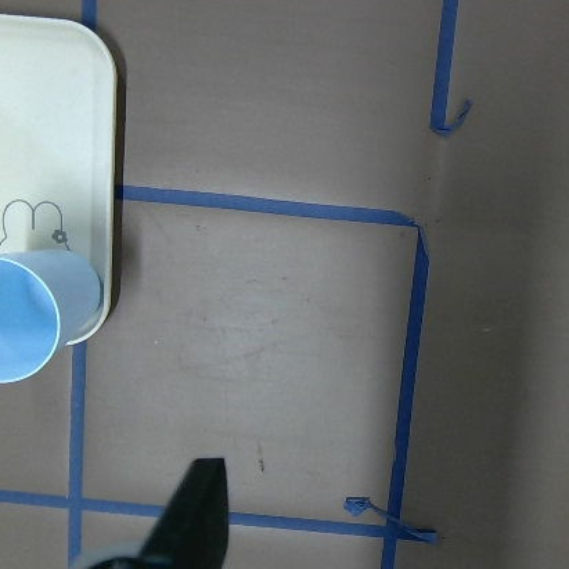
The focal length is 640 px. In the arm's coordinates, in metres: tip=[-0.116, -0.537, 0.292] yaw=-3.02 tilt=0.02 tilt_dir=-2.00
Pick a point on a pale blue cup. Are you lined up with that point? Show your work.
Pale blue cup: at (4, 309)
Where the gripper would land: (395, 278)
Gap right in the image ≈ -0.264 m
Gap up in the image ≈ -0.010 m
Image right, in the arm's axes = (cos(yaw), sin(yaw)) = (cos(-3.02), sin(-3.02)) = (-0.993, -0.121)
Image up, in the arm's axes = (-sin(yaw), cos(yaw)) = (0.121, -0.993)
Move = gap right × image right + gap up × image up = -0.264 × (-0.993, -0.121) + (-0.010) × (0.121, -0.993) = (0.261, 0.042) m
Goal = tip + move = (-0.116, -0.537) + (0.261, 0.042) = (0.145, -0.495) m
Distance to move = √(0.261² + 0.042²) = 0.264 m
Lined up (within 0.02 m)? 0.264 ≥ 0.02, so no
